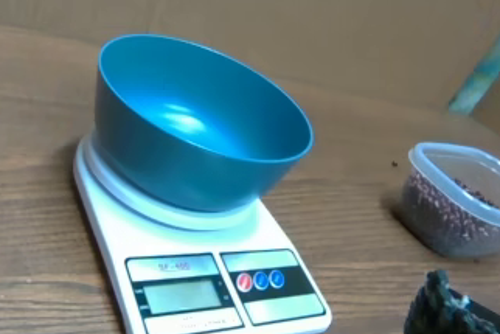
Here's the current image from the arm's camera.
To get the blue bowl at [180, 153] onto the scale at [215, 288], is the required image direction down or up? Down.
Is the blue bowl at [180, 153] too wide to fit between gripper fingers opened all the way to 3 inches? Yes.
